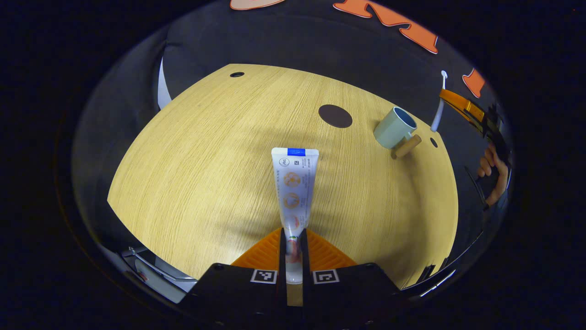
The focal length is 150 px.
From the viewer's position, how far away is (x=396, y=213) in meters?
0.237

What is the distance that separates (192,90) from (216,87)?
9.8 centimetres

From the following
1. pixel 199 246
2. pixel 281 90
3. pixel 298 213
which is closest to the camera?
pixel 298 213

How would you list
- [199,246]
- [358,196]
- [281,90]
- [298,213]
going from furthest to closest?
1. [281,90]
2. [358,196]
3. [199,246]
4. [298,213]

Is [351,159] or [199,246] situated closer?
[199,246]

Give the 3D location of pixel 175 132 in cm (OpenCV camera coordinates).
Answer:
(-27.6, -9.4, 25.7)

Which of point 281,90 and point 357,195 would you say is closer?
point 357,195

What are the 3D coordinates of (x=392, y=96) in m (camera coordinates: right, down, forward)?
(0.421, -0.340, 0.438)

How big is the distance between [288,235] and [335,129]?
27.7 centimetres

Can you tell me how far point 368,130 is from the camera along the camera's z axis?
33.3 cm

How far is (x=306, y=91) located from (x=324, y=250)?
43.2 centimetres

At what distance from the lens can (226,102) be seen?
12.53 inches

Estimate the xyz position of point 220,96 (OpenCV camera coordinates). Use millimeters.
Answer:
(-201, -225, 331)

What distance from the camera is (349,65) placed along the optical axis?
38.9cm

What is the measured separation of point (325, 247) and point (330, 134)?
26.3 centimetres

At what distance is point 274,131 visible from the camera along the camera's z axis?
0.286 meters

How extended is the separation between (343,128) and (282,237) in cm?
29.9

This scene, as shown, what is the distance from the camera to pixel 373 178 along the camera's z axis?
0.873 feet

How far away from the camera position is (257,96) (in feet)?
1.117

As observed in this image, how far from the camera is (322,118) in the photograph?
32.5 cm

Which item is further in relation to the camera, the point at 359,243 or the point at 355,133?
the point at 355,133

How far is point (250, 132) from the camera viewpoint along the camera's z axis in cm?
27.9

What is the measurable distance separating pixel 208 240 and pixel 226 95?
1.293 ft
